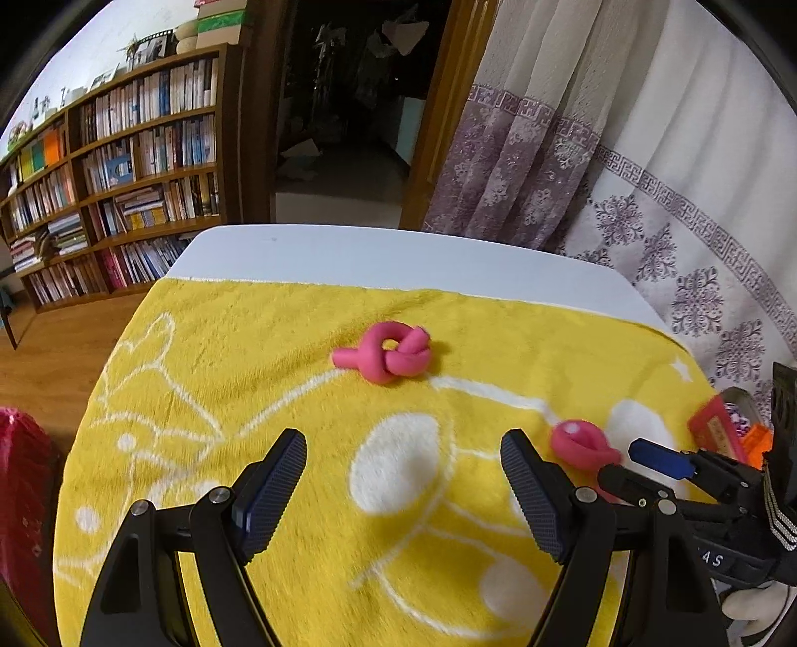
**Question:** Planning a pinch grasp on the pink toy located at 377,365: how wide is it? Measure in centimetres. Roughly is fine. Format: JSON
**Answer:** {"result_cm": 4}

**Question:** How big is the pink toy located at 377,365 along its longest side? Measure in centimetres. Roughly is fine. Format: JSON
**Answer:** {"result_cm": 7}

**Question:** Range to the pink toy located at 377,365? Measure in centimetres. Roughly is fine. Format: JSON
**Answer:** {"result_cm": 21}

**Question:** Say the depth of the yellow patterned cloth located at 402,540. Measure in centimetres. Roughly is fine. Format: JSON
**Answer:** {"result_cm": 15}

